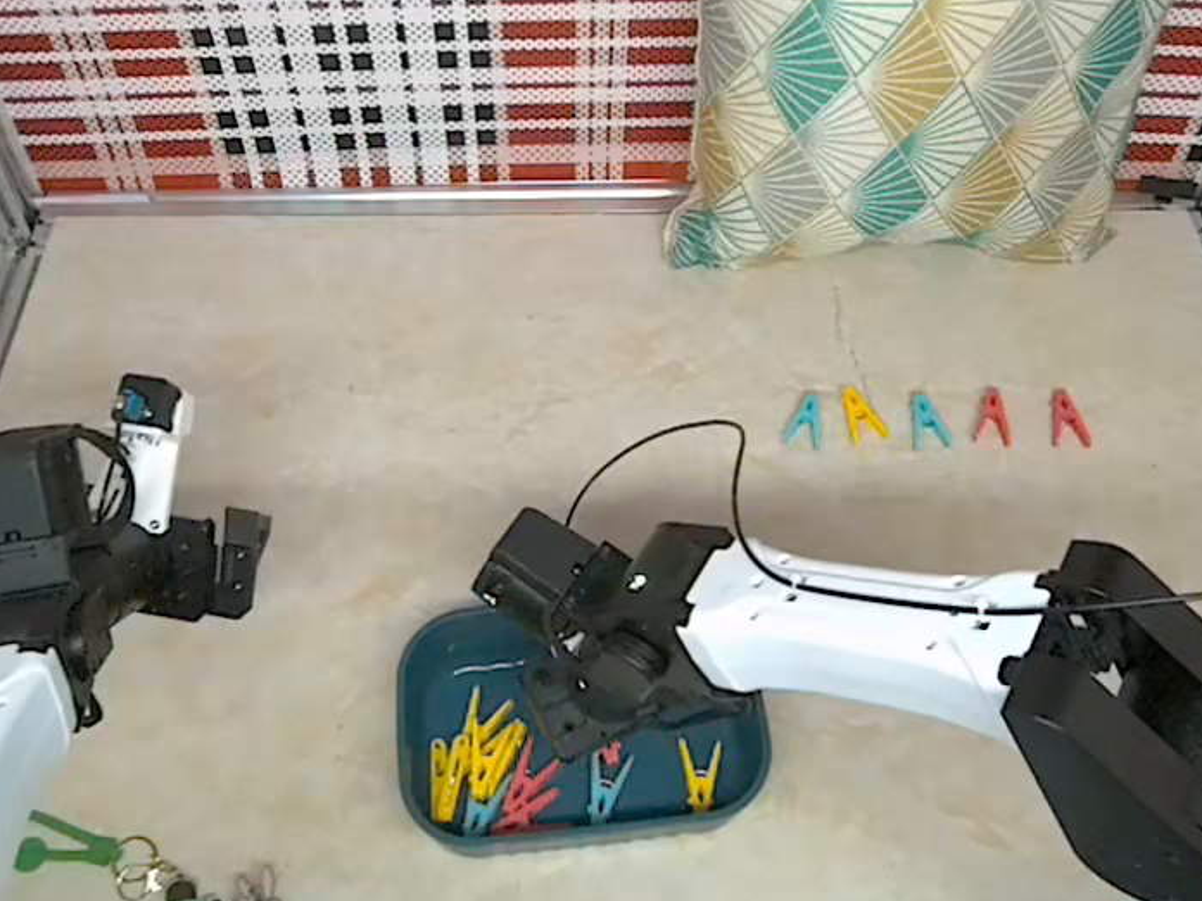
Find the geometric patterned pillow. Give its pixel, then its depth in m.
(947, 59), 0.956 m
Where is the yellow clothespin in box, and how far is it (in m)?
(474, 762), 0.866 m
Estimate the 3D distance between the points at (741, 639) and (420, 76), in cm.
73.5
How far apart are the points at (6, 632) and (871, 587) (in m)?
0.407
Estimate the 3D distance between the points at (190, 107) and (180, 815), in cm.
65.5
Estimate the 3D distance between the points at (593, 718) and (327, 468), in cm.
36.1
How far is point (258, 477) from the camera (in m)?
1.058
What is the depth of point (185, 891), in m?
0.826
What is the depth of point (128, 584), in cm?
73.4
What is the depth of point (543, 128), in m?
1.259
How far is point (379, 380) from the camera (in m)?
1.112
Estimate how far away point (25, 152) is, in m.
1.244
